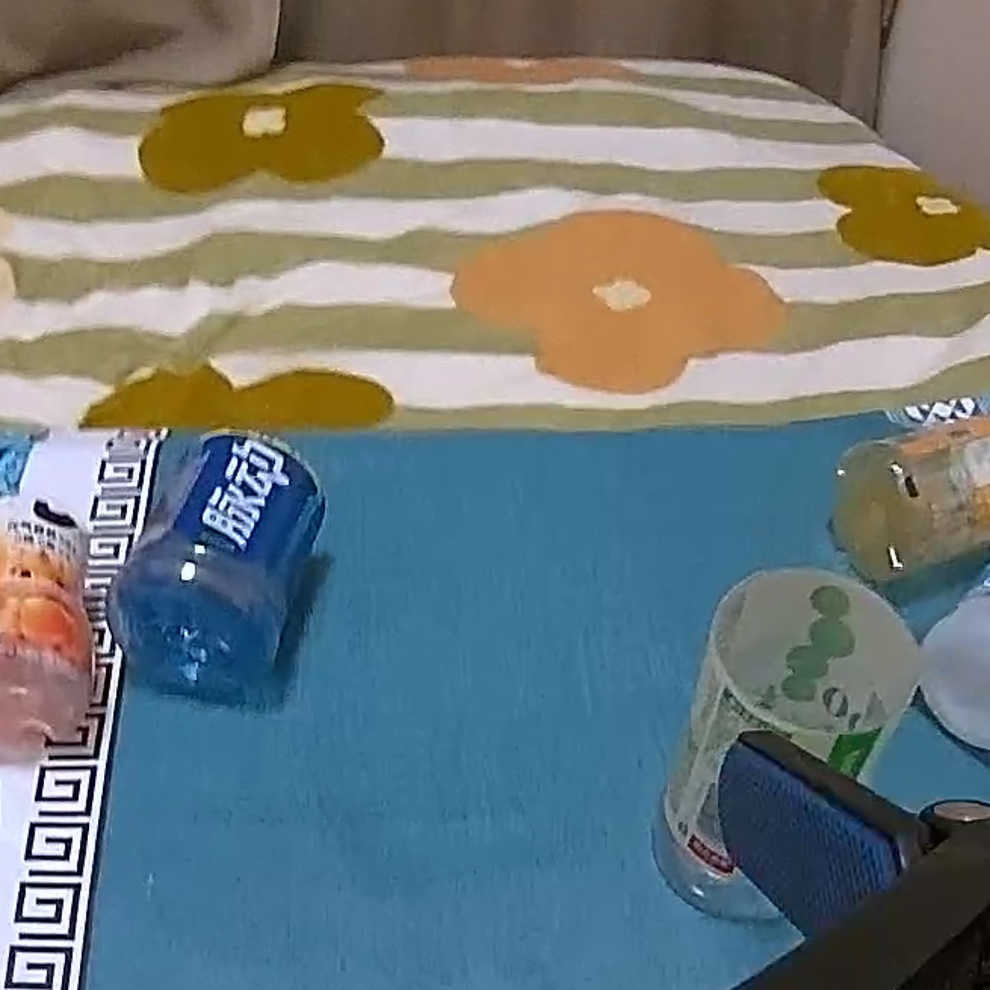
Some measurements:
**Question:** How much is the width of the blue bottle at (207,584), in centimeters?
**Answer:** The blue bottle at (207,584): about 5.9 cm.

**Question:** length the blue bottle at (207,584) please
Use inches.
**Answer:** I'd put the blue bottle at (207,584) at 3.9 in.

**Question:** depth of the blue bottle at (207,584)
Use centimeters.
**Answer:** About 38.6 cm from the camera.

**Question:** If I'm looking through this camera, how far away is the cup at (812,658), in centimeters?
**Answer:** 31.2 cm from the camera.

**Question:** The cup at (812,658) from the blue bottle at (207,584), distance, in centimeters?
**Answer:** Straight line: 20.0 cm.

